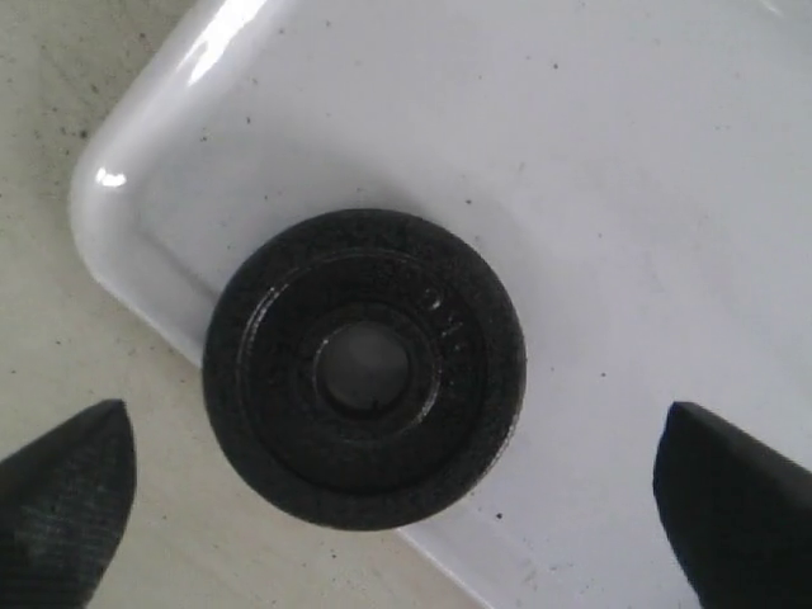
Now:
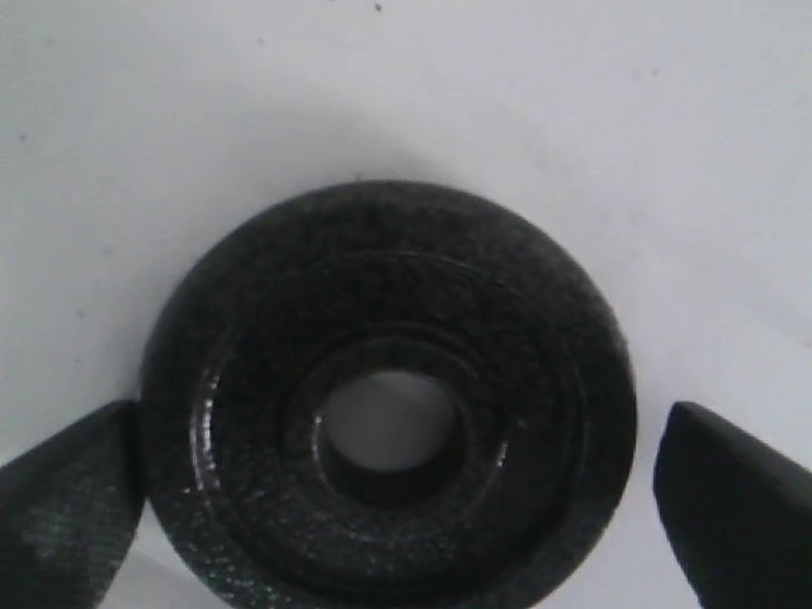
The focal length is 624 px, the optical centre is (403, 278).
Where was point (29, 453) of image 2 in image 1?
on the gripper
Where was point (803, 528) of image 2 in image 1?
on the gripper
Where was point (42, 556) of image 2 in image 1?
on the gripper
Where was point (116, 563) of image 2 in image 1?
on the gripper
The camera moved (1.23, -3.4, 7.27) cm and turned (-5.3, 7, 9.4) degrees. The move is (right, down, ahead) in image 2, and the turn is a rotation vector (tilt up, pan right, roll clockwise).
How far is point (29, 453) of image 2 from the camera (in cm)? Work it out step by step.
Same point in image 1: it moves with the camera, so can't triangulate
Depth by eye ≈ 9.4 cm
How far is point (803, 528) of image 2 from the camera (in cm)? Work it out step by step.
Same point in image 1: it moves with the camera, so can't triangulate
Depth by eye ≈ 7.9 cm
